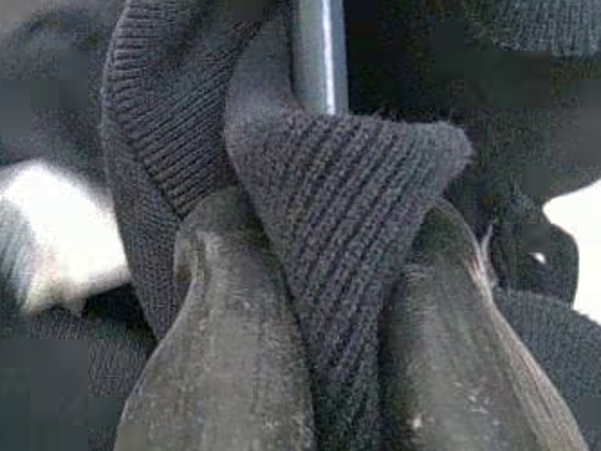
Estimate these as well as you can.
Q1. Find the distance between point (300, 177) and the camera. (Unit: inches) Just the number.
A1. 2.7

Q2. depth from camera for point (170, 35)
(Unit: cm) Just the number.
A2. 9.9

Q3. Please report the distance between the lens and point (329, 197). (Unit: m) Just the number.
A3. 0.066

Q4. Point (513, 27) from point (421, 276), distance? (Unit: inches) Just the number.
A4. 2.1

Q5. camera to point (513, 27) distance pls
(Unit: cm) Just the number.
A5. 10.5

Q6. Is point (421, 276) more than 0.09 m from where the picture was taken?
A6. No.

